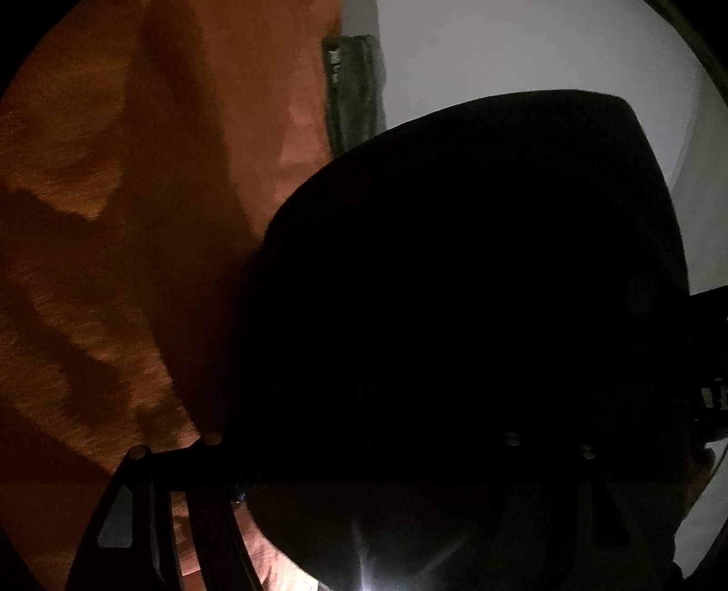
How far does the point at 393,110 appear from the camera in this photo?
830 millimetres

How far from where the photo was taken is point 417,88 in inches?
29.60

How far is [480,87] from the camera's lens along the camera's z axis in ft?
2.38

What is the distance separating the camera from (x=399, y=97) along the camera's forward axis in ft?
2.57
